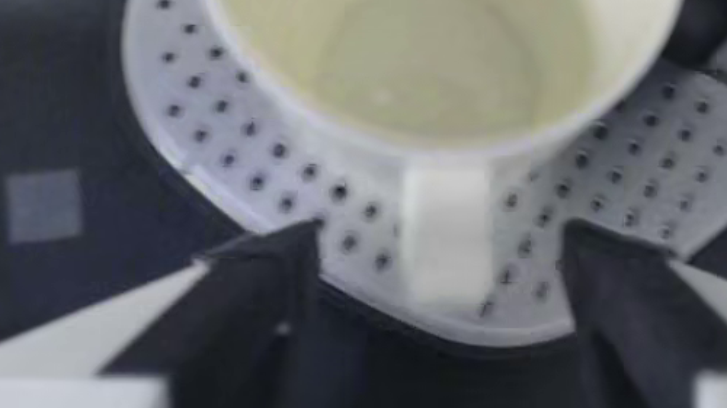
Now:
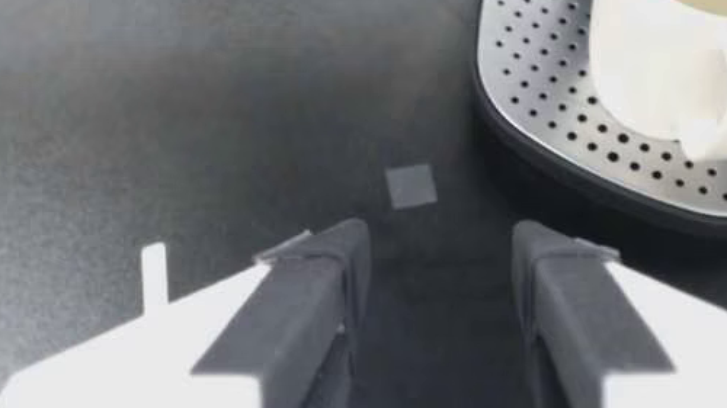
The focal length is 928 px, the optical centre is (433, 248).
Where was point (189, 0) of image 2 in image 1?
out of view
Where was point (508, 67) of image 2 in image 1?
[180, 46]
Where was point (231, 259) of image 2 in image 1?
out of view
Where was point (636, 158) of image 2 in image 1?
[354, 228]
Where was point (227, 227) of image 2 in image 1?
out of view
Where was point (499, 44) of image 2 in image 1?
out of view
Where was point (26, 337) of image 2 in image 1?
out of view
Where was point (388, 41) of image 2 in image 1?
out of view
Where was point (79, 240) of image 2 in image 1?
out of view
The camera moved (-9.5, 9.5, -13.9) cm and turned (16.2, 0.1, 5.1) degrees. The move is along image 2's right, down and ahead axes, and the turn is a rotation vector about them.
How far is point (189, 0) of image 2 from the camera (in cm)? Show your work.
Match in image 1: out of view, so can't triangulate
Estimated depth ≈ 42.3 cm
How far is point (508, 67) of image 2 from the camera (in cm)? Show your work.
Match in image 1: (180, 46)
Lens distortion: small
Corrected for the turn = (180, 46) rotated by (-16.2, -0.1, -5.1) degrees = (178, 334)
Disparity in x = 178 − 508 = -330 px
Pixels from centre = 178 − 433 = -255 px
Depth = (focal length × move right − pixels from centre × move ahead) ÷ disparity = (928 × (-9.5) − (-255) × (-13.9)) ÷ (-330) = (-8816 − 3544.5) ÷ (-330) = -12360.5 ÷ (-330) = 37.5 cm
